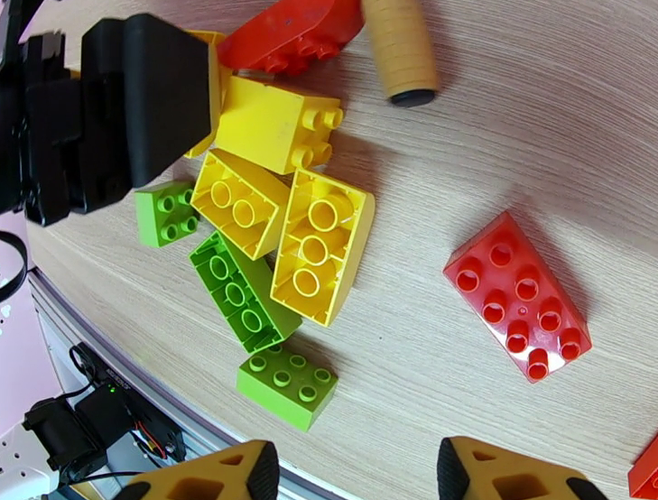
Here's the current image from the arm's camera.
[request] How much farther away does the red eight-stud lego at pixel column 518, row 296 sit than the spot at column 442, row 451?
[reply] Approx. 40 mm.
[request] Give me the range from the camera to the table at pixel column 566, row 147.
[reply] Approx. 118 mm.
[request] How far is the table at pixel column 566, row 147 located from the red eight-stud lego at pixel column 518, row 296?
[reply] Approx. 60 mm.
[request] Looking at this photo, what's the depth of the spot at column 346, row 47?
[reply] Approx. 146 mm.
